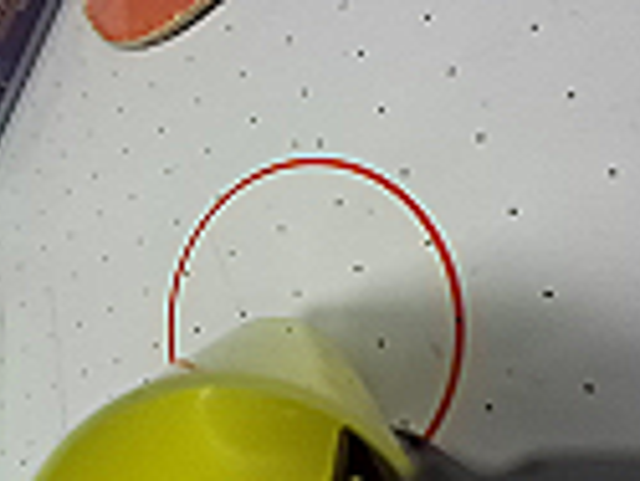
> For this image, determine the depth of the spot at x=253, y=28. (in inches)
Roughly 8.0 inches
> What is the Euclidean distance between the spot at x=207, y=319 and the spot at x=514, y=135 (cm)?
Roughly 13.3 centimetres
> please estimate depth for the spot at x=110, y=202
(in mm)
Roughly 237 millimetres
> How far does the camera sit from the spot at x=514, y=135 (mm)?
Roughly 140 millimetres
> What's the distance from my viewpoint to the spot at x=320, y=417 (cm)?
Roughly 14.8 centimetres
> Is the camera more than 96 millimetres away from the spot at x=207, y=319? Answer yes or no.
Yes
